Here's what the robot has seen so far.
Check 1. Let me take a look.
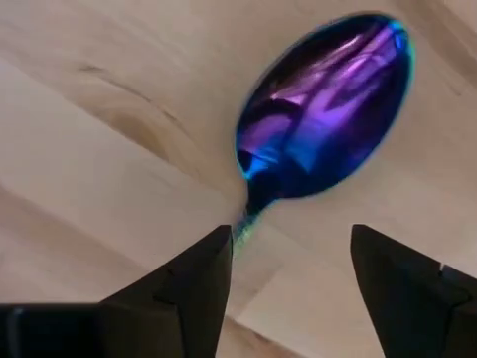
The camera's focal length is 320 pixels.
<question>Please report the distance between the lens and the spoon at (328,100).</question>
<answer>9.5 centimetres or so.</answer>
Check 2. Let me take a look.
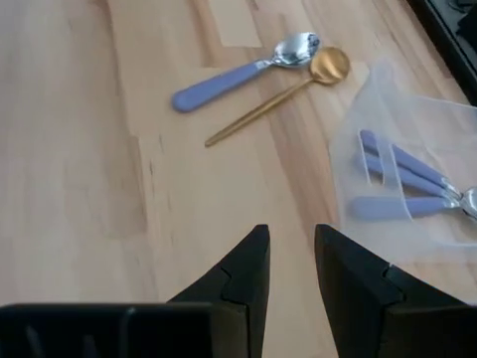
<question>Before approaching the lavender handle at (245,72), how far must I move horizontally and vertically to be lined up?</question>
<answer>Correction is 2.9 centimetres left and 4.6 centimetres up.</answer>
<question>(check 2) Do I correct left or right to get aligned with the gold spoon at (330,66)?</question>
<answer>From what I can see, right.</answer>
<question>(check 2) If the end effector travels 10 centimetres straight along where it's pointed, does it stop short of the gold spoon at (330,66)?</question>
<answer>Yep.</answer>
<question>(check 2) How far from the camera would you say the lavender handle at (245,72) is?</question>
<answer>Approximately 28.4 centimetres.</answer>
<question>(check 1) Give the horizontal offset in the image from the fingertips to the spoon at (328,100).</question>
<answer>Approximately 0.8 centimetres right.</answer>
